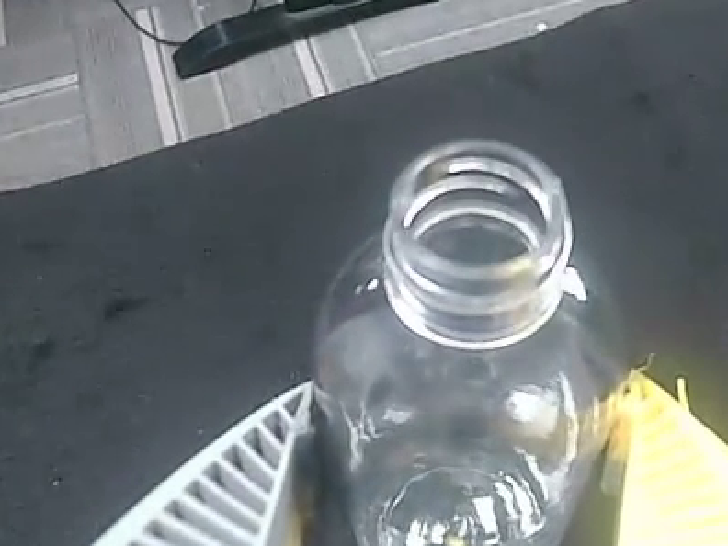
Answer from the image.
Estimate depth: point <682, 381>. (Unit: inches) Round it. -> Roughly 10 inches from the viewpoint.
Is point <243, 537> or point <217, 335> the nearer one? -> Point <243, 537> is the nearer one.
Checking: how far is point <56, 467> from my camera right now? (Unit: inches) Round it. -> 10 inches.
